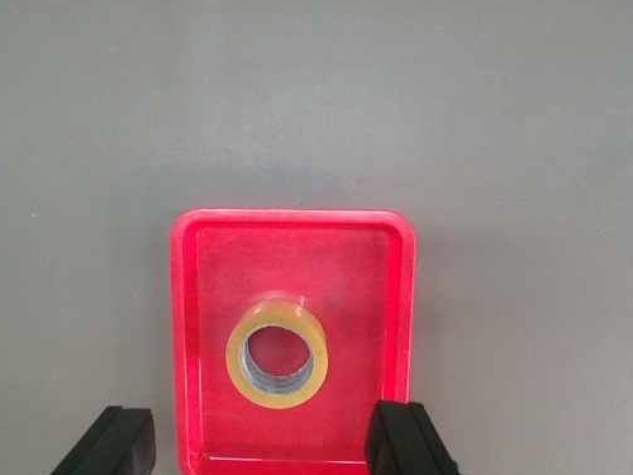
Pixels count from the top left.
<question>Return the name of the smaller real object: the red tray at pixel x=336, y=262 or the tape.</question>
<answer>The tape.</answer>
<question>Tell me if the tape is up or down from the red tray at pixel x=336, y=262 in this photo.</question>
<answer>Down.</answer>
